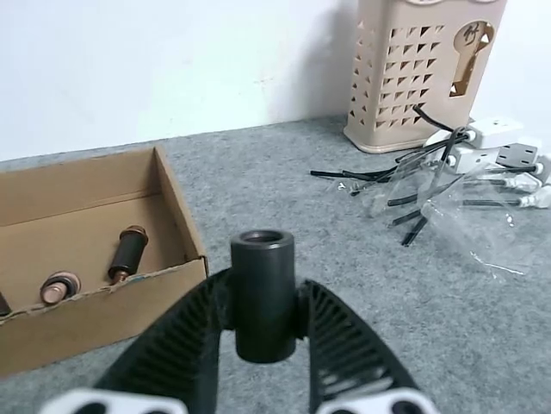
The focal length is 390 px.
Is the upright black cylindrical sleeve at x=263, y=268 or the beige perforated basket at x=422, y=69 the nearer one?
The upright black cylindrical sleeve.
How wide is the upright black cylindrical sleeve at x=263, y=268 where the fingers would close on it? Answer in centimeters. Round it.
2 cm.
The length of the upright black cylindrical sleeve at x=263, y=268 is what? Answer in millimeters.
41 mm.
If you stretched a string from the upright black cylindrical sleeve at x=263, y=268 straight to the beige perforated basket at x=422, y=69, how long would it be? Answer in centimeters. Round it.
37 cm.
